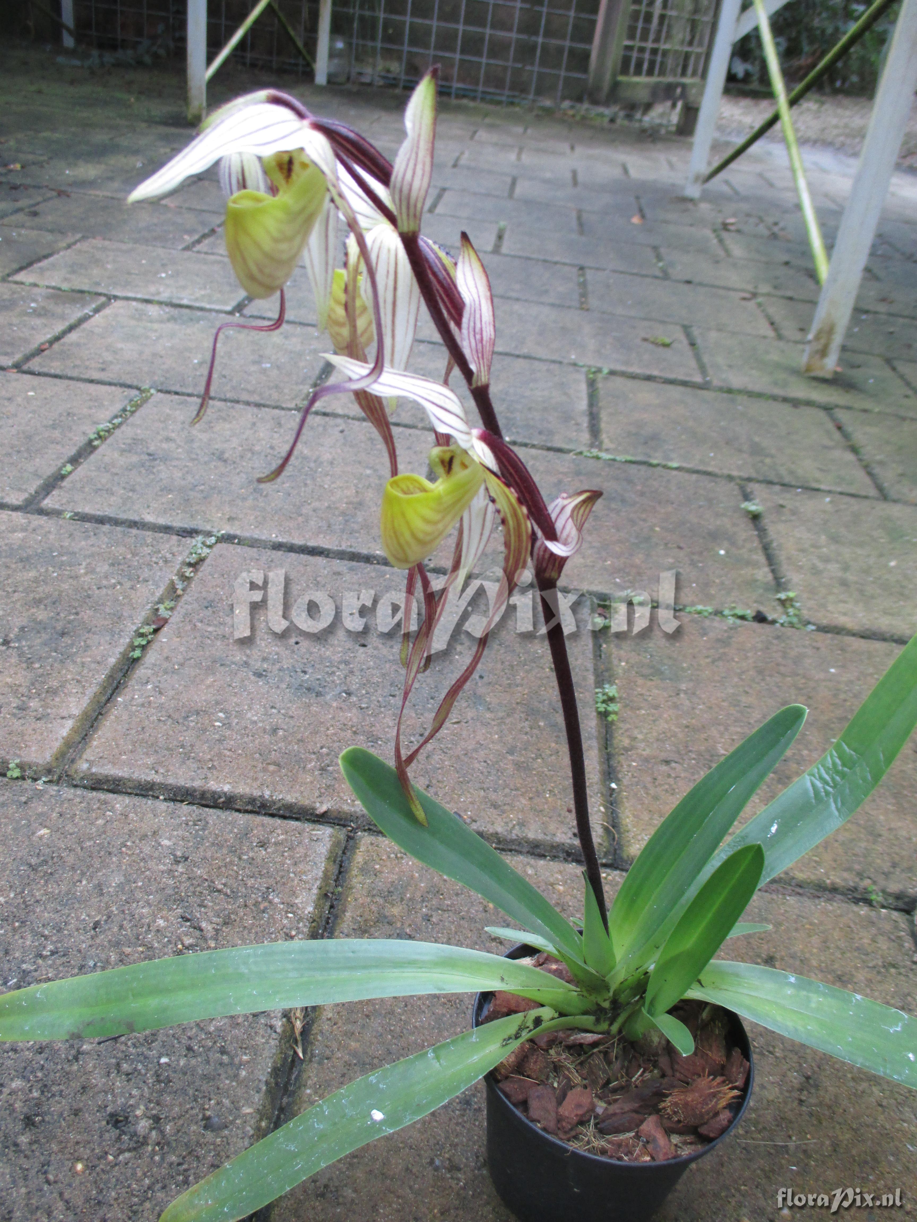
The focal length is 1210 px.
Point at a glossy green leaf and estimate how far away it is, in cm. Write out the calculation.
Location: (692, 836)
Edge pixels: (614, 946), (792, 704)
Size in pixels = √((792 − 614)² + (946 − 704)²) = 300 px
Physical size ≈ 13.5 cm
Distance = focal length × physical size / size in pixels = 1210 × 13.5 / 300 = 54.5 cm
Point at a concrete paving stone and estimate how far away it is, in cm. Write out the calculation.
Location: (341, 705)
Edge pixels: (132, 680), (594, 738)
Size in pixels = √((594 − 132)² + (738 − 680)²) = 466 px
Physical size ≈ 30.6 cm
Distance = focal length × physical size / size in pixels = 1210 × 30.6 / 466 = 79.5 cm
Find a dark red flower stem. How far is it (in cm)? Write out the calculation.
Location: (543, 585)
Edge pixels: (411, 234), (606, 928)
Size in pixels = √((606 − 411)² + (928 − 234)²) = 721 px
Physical size ≈ 28.8 cm
Distance = focal length × physical size / size in pixels = 1210 × 28.8 / 721 = 48.3 cm
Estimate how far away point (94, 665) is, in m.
0.81
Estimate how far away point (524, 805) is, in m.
0.75
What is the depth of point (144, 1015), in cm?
49.4
